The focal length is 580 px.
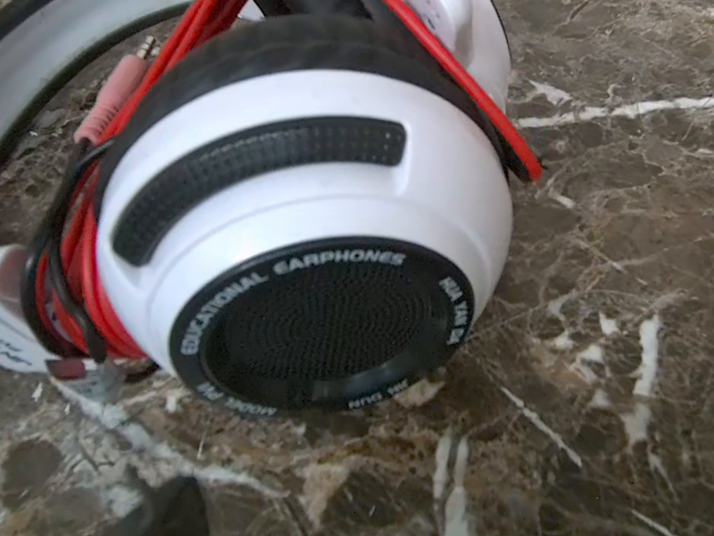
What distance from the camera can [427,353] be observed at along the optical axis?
15.4 cm

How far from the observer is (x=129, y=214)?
129 mm

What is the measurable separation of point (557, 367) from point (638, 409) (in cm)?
2.6

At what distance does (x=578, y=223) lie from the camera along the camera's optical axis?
7.89 inches

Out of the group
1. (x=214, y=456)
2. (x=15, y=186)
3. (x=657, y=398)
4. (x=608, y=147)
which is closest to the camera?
(x=657, y=398)

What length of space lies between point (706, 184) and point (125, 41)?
0.274 m

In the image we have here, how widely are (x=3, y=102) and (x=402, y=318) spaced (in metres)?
0.209

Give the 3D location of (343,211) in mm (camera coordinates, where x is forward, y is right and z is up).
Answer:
(117, -2, 11)

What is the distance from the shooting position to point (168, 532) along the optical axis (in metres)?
0.099

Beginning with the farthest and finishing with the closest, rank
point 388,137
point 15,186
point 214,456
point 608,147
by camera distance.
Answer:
point 15,186
point 608,147
point 214,456
point 388,137

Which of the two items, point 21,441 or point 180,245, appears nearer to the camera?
point 180,245

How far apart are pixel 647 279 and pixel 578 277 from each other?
0.94 inches

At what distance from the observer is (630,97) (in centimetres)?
22.4

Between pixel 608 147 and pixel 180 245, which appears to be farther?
pixel 608 147

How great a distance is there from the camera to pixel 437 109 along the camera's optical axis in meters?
0.124

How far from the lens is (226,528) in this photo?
181 millimetres

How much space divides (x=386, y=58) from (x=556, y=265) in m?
0.103

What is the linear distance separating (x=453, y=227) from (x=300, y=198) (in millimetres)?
33

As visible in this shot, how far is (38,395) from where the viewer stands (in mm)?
214

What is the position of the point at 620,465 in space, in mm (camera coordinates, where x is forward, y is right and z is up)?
(161, 75, -52)

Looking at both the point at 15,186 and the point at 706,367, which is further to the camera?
the point at 15,186

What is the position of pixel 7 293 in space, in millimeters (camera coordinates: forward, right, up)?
(169, -82, -3)

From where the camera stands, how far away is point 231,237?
0.120m
